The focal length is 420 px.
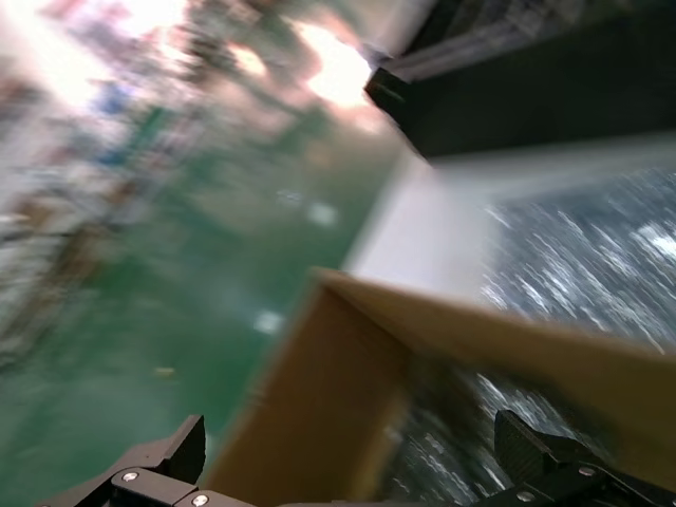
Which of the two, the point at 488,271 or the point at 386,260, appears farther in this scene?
the point at 386,260

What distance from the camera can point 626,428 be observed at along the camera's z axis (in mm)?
267

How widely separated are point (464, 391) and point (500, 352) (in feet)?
0.32

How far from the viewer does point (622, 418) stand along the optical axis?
255 millimetres

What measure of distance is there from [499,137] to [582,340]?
1.114 ft

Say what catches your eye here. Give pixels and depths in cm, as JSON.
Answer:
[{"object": "box wall", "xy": [318, 424], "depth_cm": 34.4}]

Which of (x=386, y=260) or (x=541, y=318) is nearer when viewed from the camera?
(x=541, y=318)

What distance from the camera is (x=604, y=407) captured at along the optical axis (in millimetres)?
255

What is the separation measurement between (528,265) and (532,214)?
0.185ft

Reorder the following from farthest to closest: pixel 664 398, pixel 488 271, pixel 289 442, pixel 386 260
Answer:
pixel 386 260, pixel 488 271, pixel 289 442, pixel 664 398

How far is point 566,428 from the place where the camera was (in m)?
0.29

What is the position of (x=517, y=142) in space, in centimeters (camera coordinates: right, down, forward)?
(20.5, -12.3, 46.4)

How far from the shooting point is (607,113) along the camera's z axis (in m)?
0.37

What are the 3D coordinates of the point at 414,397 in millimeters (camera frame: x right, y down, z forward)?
(74, 136, 385)

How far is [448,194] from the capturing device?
52.8cm

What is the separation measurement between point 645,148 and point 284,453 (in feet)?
1.37

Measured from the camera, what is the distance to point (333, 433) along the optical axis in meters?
0.35

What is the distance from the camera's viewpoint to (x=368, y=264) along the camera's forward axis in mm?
554
